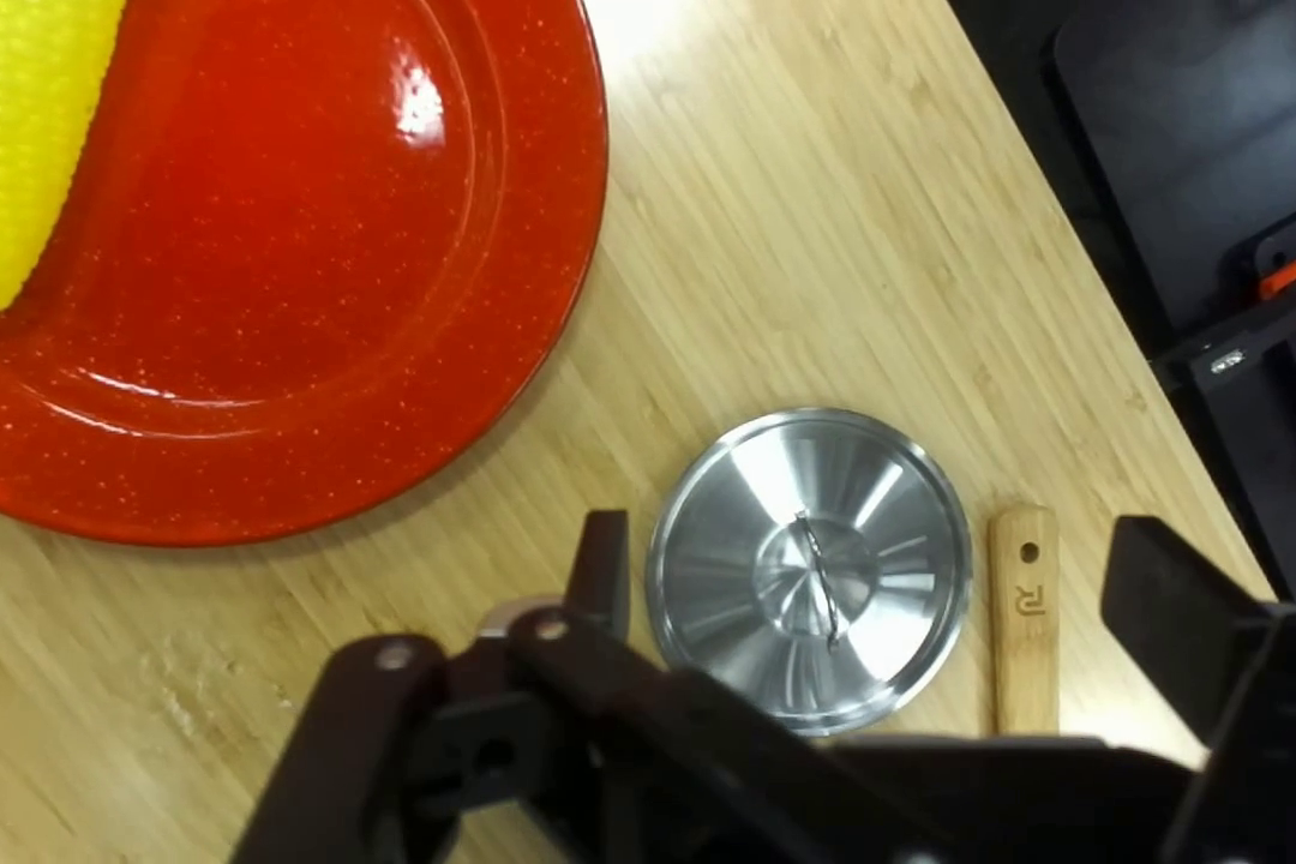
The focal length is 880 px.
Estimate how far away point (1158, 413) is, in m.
0.341
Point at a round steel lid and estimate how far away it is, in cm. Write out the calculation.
Position in the image: (809, 559)
Opposite edges: (676, 488), (954, 640)
Size in the image = sqrt((954 - 676)**2 + (640 - 488)**2) = 317 px
Real size ~ 12.0 cm
Depth = focal length * real size / size in the image = 880 * 12.0 / 317 = 33.3 cm
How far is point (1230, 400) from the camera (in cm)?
44.6
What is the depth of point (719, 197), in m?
0.314
